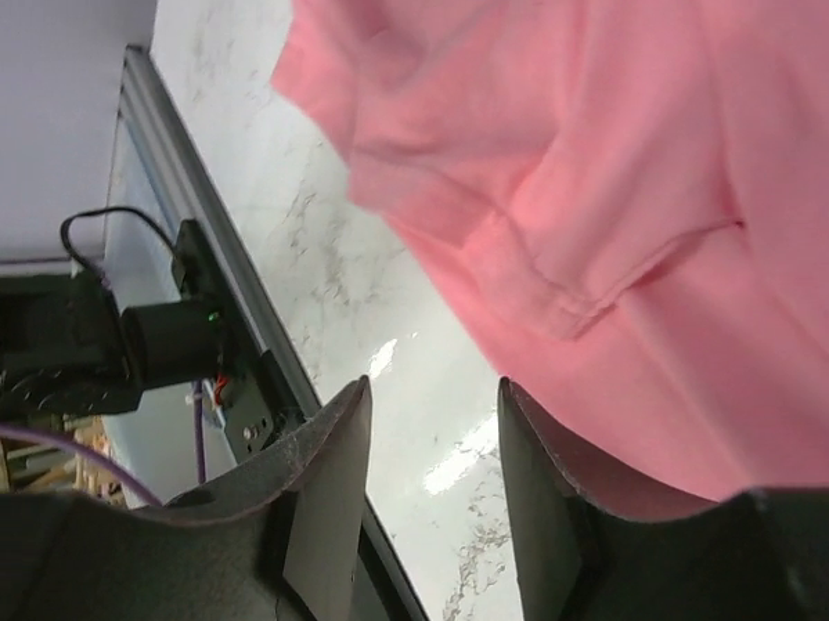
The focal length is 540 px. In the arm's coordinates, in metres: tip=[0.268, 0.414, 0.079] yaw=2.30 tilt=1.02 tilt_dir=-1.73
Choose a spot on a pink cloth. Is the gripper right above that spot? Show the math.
Pink cloth: at (631, 177)
Where the gripper would land: (566, 355)
Gap right in the picture ≈ 0.029 m
Gap up in the picture ≈ 0.059 m
Picture right, in the arm's axes = (cos(yaw), sin(yaw)) = (cos(2.30), sin(2.30)) = (-0.666, 0.746)
Picture up, in the arm's axes = (-sin(yaw), cos(yaw)) = (-0.746, -0.666)
Move = gap right × picture right + gap up × picture up = 0.029 × (-0.666, 0.746) + 0.059 × (-0.746, -0.666) = (-0.063, -0.018) m
New position = tip + move = (0.268, 0.414) + (-0.063, -0.018) = (0.205, 0.396) m
Distance to move = √((-0.063)² + (-0.018)²) = 0.066 m
Lined up (within 0.02 m)? 0.066 ≥ 0.02, so no
